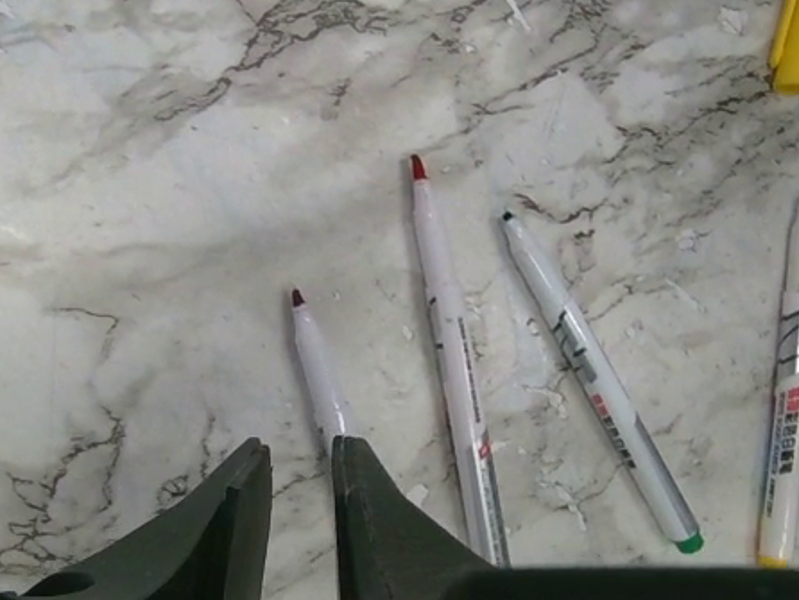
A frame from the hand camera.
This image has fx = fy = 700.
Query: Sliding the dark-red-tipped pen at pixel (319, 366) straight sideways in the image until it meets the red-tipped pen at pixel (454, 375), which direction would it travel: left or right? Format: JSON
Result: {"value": "right"}
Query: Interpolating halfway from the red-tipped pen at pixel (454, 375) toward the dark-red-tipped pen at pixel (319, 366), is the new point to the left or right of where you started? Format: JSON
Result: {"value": "left"}
